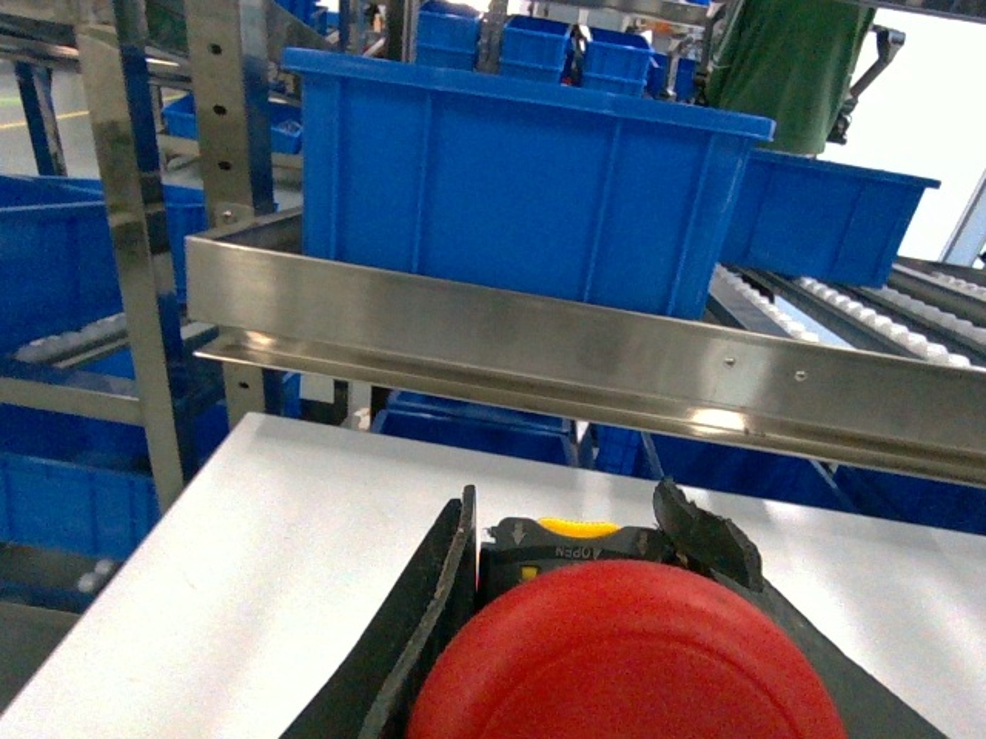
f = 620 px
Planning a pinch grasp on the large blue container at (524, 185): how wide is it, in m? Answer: 0.150 m wide.
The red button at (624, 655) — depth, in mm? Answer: The red button at (624, 655) sits about 60 mm away.
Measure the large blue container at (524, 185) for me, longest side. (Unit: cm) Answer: Estimated 32.6 cm.
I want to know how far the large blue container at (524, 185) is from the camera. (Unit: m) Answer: Roughly 0.461 m from the viewpoint.
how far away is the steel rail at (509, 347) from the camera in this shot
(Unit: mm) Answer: That's 496 mm.
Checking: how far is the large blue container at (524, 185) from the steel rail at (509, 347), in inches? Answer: Roughly 4.9 in in a straight line.
